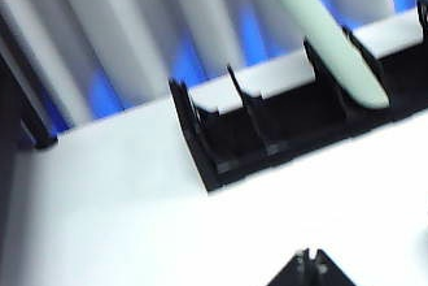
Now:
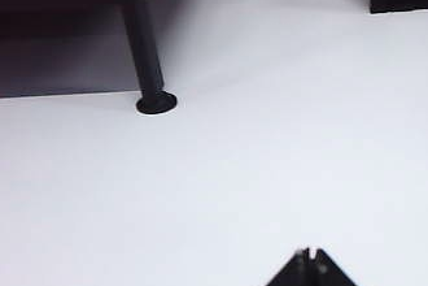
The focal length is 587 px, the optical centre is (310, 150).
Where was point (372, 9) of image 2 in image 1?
[207, 187]
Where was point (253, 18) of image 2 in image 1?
[100, 227]
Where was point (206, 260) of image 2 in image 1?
out of view
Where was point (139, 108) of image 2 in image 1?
out of view
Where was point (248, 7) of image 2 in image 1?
[93, 210]
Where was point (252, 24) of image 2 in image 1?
[100, 237]
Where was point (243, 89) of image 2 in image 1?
out of view
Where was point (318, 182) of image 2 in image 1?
out of view
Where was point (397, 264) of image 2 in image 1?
out of view
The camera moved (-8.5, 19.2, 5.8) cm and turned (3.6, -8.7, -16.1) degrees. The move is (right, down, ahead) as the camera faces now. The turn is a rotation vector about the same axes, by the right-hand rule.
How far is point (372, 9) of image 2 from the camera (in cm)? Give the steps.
In image 1: (207, 187)
Lens distortion: small
Corrected for the turn = (207, 187) rotated by (-3.6, 8.7, 16.1) degrees = (285, 206)
Parallax in y = 206 - 9 = 197 px
Pixels from centre = 206 - 150 = 56 px
Depth = (focal length * move down - pixels from centre * move ahead) / parallax = (587 * 19.2 - 56 * 5.8) / 197 = (11270.4 - 324.8) / 197 = 10945.6 / 197 = 55.6 cm
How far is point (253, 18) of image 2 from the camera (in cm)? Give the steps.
In image 1: (100, 227)
Lens distortion: small
Corrected for the turn = (100, 227) rotated by (-3.6, 8.7, 16.1) degrees = (176, 213)
Parallax in y = 213 - 18 = 195 px
Pixels from centre = 213 - 150 = 63 px
Depth = (focal length * move down - pixels from centre * move ahead) / parallax = (587 * 19.2 - 63 * 5.8) / 195 = (11270.4 - 365.4) / 195 = 10905 / 195 = 55.9 cm
